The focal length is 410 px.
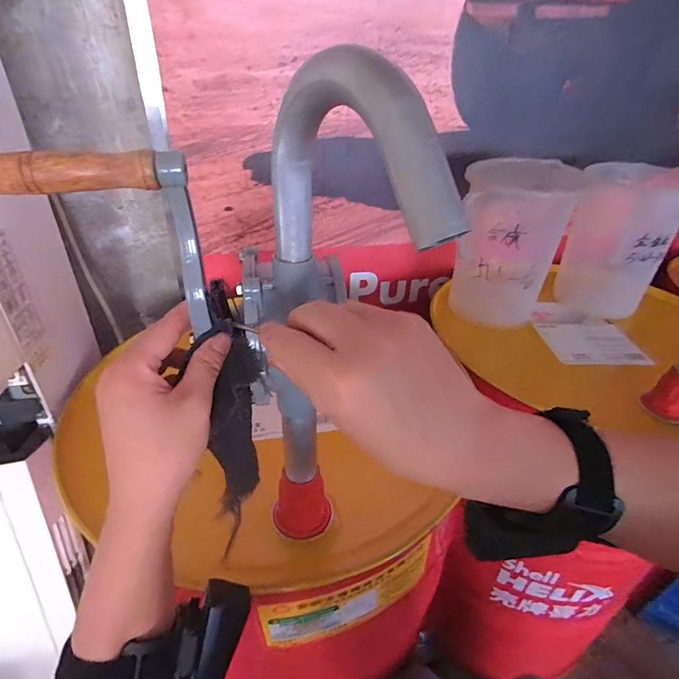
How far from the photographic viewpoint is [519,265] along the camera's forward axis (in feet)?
2.371

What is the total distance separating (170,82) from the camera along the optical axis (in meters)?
0.669

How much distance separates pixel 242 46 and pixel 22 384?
23.58 inches

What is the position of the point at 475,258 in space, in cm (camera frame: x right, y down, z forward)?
(24.6, -14.8, 75.0)

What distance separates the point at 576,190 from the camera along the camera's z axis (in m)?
0.746

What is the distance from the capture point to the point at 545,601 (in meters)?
0.831

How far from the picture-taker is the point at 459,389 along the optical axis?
0.205 meters

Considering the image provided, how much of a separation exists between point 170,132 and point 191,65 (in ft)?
0.358

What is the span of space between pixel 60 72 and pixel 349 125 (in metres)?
0.486

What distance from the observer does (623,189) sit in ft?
2.601

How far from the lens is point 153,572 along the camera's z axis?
240 millimetres

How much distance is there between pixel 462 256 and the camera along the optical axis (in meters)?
0.764

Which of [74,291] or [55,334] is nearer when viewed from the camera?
[55,334]

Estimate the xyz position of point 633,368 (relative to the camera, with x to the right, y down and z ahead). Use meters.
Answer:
(0.495, 0.049, 0.696)

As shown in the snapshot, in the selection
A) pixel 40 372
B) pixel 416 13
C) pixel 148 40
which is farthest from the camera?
pixel 416 13

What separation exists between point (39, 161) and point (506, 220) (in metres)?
0.645

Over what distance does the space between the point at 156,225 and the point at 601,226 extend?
35.58 inches

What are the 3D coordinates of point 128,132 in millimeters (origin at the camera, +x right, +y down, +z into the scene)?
(-371, -365, 729)

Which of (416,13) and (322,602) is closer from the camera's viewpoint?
(322,602)

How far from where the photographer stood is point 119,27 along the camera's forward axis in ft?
2.128

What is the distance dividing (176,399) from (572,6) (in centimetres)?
98.1

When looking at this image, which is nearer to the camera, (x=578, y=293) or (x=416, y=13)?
(x=416, y=13)

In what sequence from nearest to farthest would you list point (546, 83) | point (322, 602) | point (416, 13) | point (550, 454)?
point (550, 454)
point (322, 602)
point (416, 13)
point (546, 83)
